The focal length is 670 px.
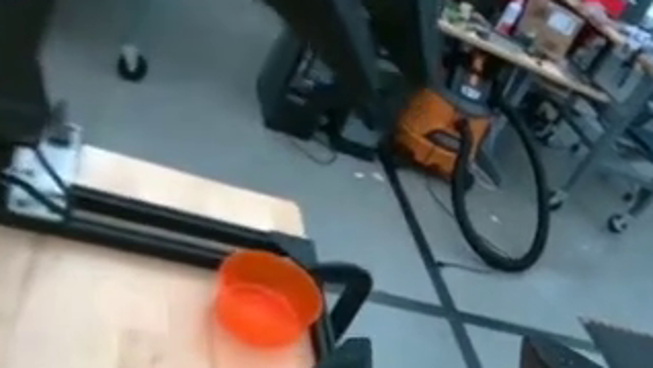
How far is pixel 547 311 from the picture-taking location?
9.179ft

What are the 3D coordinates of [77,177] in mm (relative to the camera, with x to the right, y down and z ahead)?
(-282, -5, 784)

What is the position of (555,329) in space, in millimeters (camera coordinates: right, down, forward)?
(967, 614, 2691)

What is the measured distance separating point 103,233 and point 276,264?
18.6 centimetres

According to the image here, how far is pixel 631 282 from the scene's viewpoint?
3432mm

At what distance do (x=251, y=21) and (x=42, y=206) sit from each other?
3.54 meters

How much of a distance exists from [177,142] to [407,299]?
1.06m

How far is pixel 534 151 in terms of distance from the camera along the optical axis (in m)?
3.38

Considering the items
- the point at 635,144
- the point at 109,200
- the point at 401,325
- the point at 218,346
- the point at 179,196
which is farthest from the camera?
the point at 635,144

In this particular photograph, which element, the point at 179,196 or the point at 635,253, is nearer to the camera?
the point at 179,196

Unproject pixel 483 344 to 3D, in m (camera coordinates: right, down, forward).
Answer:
(0.585, 0.596, 2.389)

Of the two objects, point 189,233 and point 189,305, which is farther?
point 189,233

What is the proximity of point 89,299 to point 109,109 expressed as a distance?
206.7cm

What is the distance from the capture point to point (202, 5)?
3951mm

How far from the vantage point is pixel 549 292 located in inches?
115.74

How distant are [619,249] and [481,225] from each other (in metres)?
1.12

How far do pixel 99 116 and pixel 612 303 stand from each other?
2.48 metres

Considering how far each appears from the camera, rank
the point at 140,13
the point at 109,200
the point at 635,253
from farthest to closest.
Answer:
the point at 635,253
the point at 140,13
the point at 109,200

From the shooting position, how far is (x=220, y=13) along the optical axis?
3.97m

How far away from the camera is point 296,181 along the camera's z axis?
278.7 centimetres

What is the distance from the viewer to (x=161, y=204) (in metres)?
0.80

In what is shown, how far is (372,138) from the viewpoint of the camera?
3233 millimetres
